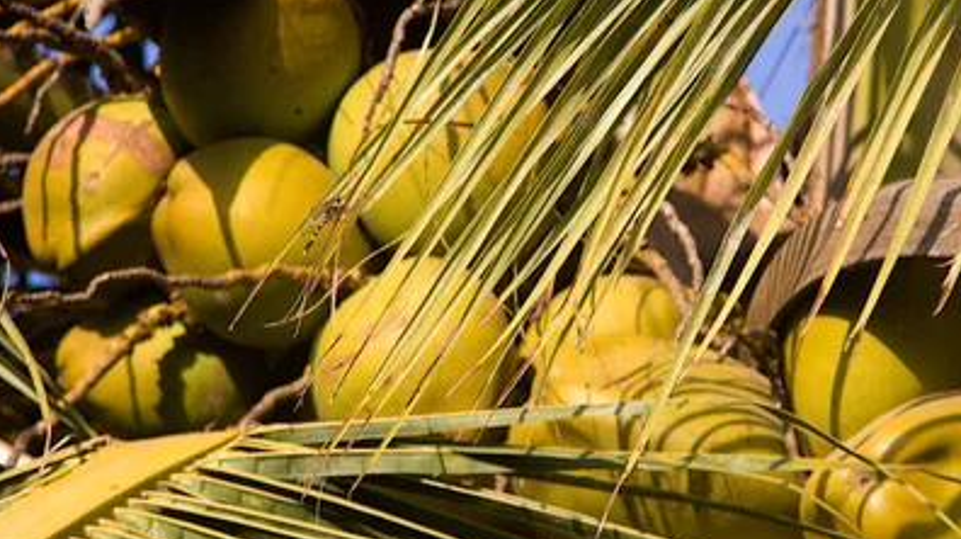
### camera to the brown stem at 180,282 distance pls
Approx. 259.7 cm

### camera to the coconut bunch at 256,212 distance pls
Approx. 264.1 cm

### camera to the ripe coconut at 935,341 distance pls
Approx. 238.1 cm

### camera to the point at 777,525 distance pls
Approx. 233.1 cm

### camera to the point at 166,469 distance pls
Approx. 221.4 cm

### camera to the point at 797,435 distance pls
Approx. 243.6 cm

